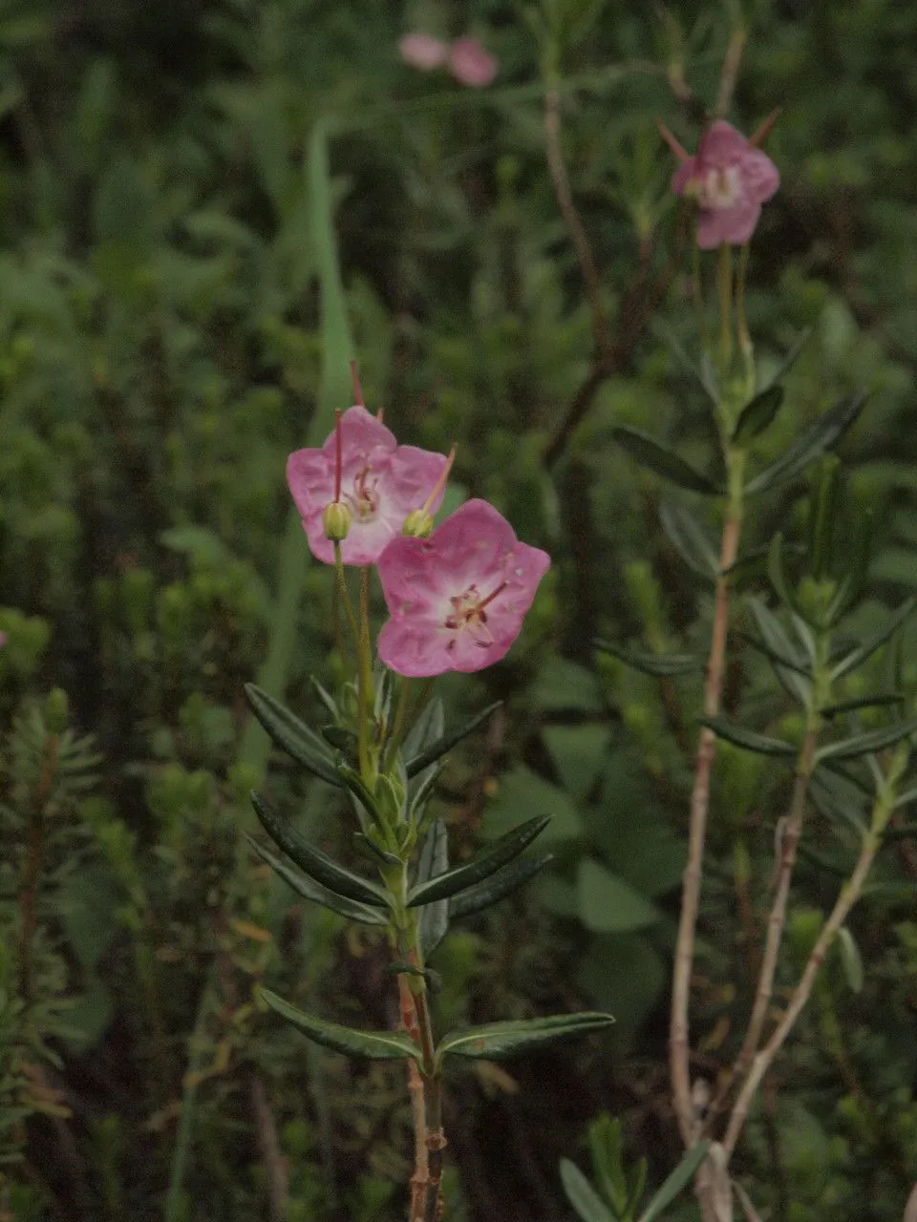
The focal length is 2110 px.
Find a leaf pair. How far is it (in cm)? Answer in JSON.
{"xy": [451, 1042], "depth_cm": 26.9}
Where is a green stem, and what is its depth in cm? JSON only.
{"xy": [365, 684], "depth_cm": 25.4}
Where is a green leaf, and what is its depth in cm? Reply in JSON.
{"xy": [519, 1035], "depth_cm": 26.8}
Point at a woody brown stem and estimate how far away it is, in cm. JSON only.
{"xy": [698, 829], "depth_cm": 33.4}
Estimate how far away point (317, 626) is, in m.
0.425
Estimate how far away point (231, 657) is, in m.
0.407
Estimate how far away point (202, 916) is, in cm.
37.0
